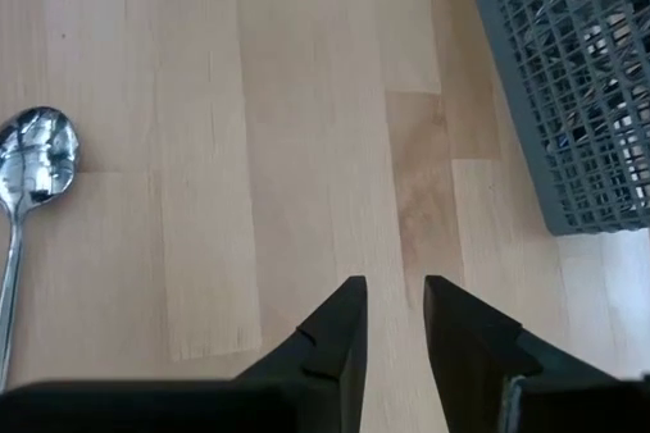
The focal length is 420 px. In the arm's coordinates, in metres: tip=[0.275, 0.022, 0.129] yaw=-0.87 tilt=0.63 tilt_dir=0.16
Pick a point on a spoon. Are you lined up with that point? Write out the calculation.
Spoon: at (26, 168)
Going straight down, the gripper lands at: (291, 301)
Offset right in the picture ≈ -0.129 m
Offset up in the picture ≈ 0.060 m
Picture right, in the arm's axes = (cos(yaw), sin(yaw)) = (cos(-0.87), sin(-0.87)) = (0.645, -0.764)
Picture up, in the arm's axes = (-sin(yaw), cos(yaw)) = (0.764, 0.645)
Move = offset right × picture right + offset up × picture up = -0.129 × (0.645, -0.764) + 0.060 × (0.764, 0.645) = (-0.037, 0.137) m
Target = tip + move = (0.275, 0.022) + (-0.037, 0.137) = (0.238, 0.159) m
Length of the move = √((-0.037)² + 0.137²) = 0.142 m
Lined up (within 0.02 m)? 0.142 ≥ 0.02, so no
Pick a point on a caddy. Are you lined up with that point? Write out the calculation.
Caddy: at (641, 103)
Going straight down, the gripper lands at: (291, 301)
Offset right in the picture ≈ 0.191 m
Offset up in the picture ≈ 0.116 m
Picture right, in the arm's axes = (cos(yaw), sin(yaw)) = (cos(-0.87), sin(-0.87)) = (0.645, -0.764)
Picture up, in the arm's axes = (-sin(yaw), cos(yaw)) = (0.764, 0.645)
Move = offset right × picture right + offset up × picture up = 0.191 × (0.645, -0.764) + 0.116 × (0.764, 0.645) = (0.212, -0.071) m
Target = tip + move = (0.275, 0.022) + (0.212, -0.071) = (0.487, -0.049) m
Length of the move = √(0.212² + (-0.071)²) = 0.224 m
Lined up (within 0.02 m)? 0.224 ≥ 0.02, so no
